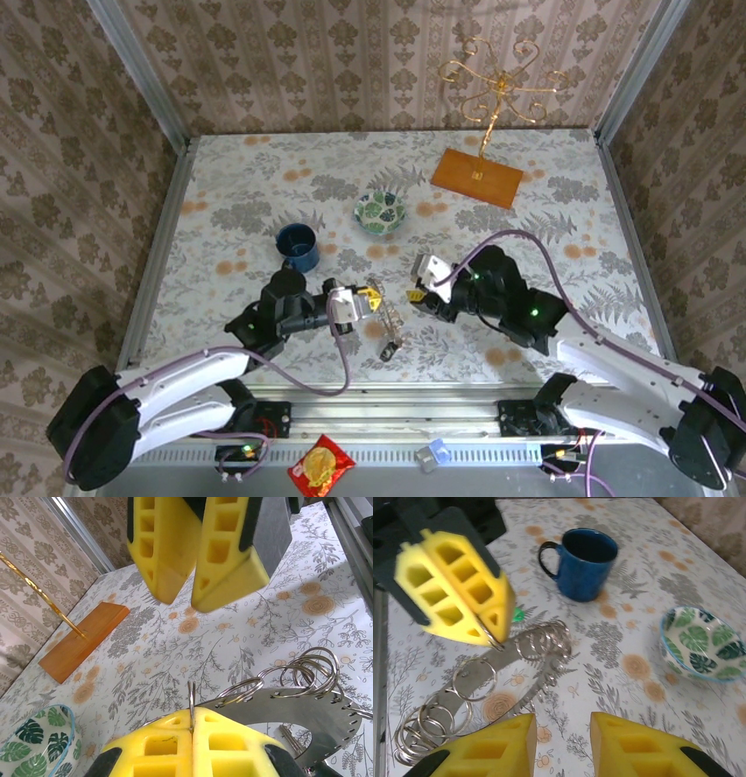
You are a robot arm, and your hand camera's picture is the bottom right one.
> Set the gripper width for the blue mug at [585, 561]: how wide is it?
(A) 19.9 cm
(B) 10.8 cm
(B) 10.8 cm
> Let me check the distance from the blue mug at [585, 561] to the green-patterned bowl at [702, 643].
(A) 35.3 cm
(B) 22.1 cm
(B) 22.1 cm
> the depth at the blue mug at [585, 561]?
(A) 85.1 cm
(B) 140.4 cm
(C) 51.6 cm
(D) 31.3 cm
(D) 31.3 cm
